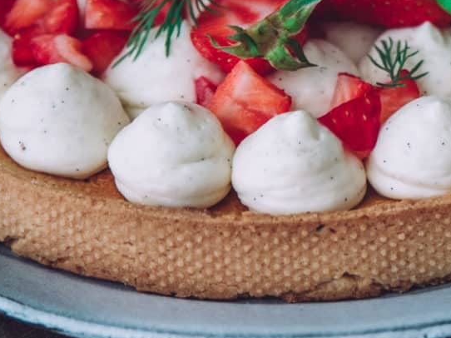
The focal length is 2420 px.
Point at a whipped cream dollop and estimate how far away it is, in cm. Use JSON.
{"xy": [296, 168], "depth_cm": 48.4}
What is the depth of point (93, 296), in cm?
49.2
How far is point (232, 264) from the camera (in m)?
0.488
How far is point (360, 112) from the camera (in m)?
0.497
